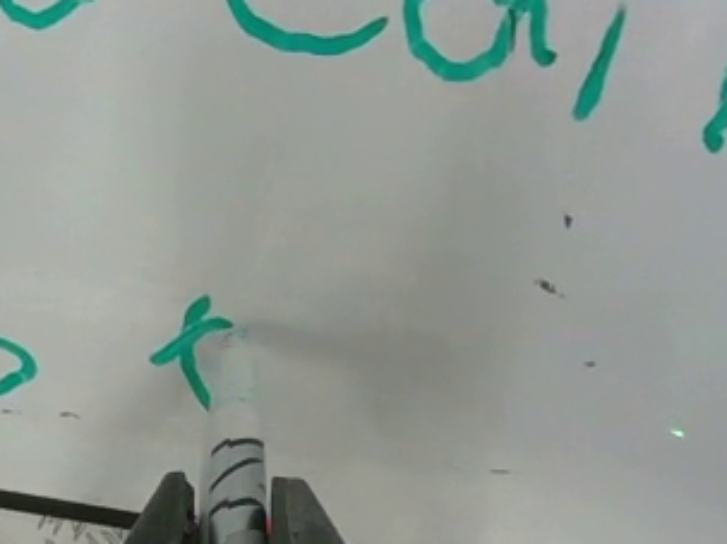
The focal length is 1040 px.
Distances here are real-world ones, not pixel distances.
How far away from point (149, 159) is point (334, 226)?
0.116 feet

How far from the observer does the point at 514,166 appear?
184mm

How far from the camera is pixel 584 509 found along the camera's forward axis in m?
0.228

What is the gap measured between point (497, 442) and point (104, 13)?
0.377 feet

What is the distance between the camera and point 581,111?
7.03 inches

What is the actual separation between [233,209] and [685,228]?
0.261 ft

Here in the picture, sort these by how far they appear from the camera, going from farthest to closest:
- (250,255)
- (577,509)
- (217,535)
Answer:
(577,509) > (250,255) > (217,535)

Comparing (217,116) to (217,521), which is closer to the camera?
(217,521)

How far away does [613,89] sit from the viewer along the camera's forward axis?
0.579 ft

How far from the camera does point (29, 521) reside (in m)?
0.250

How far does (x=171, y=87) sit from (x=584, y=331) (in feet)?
0.292

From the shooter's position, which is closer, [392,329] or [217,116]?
[217,116]

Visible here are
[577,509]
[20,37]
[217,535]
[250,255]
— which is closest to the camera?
[217,535]

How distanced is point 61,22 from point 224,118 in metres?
0.031

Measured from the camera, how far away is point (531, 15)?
6.70 inches

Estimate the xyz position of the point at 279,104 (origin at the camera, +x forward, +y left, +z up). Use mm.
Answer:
(179, 15, 28)

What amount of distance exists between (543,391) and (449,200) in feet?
0.156

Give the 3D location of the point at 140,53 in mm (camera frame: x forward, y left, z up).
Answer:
(174, 38, 36)

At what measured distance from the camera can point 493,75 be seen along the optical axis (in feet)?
0.576

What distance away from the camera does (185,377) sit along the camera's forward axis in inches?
8.33

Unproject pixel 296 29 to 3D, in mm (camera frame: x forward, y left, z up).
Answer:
(172, 11, 39)

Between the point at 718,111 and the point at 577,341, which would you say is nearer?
the point at 718,111

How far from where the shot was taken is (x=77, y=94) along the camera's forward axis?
0.585ft
